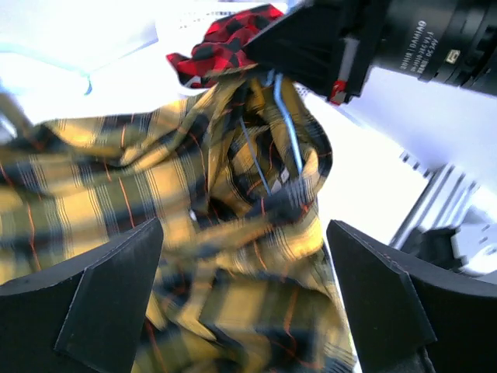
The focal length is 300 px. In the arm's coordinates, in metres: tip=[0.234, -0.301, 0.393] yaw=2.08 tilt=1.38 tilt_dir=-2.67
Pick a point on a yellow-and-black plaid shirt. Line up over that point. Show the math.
Yellow-and-black plaid shirt: pixel (172, 151)
Spot straight below the gripper: (204, 316)
Error right in the image ≈ -0.076 m
Error up in the image ≈ 0.235 m
Image right, in the arm's axes = (cos(yaw), sin(yaw)) = (cos(2.08), sin(2.08)) = (-0.487, 0.873)
Image up, in the arm's axes = (-sin(yaw), cos(yaw)) = (-0.873, -0.487)
Move = error right × image right + error up × image up = -0.076 × (-0.487, 0.873) + 0.235 × (-0.873, -0.487) = (-0.168, -0.181) m
New position = tip + move = (0.234, -0.301) + (-0.168, -0.181) = (0.066, -0.482) m
Length of the move = √((-0.168)² + (-0.181)²) = 0.247 m
Lined up before moving (within 0.02 m)? 0.247 ≥ 0.02, so no
